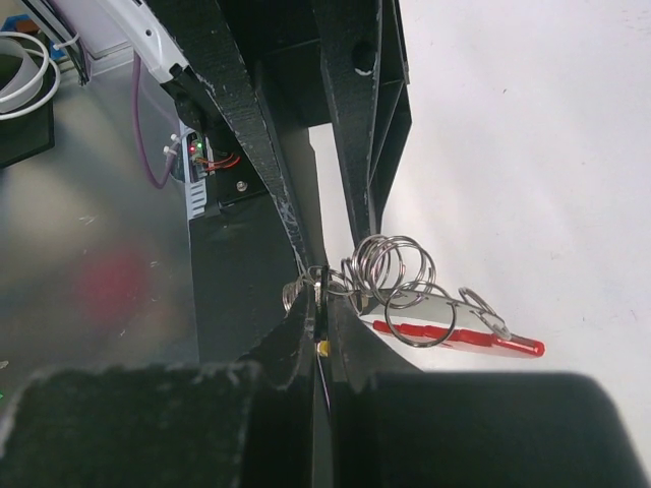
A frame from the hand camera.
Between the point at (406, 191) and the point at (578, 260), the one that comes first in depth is the point at (578, 260).
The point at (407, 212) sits 18 in from the camera.
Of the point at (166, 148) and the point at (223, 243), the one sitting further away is the point at (166, 148).
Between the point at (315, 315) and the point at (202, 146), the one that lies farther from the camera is the point at (202, 146).
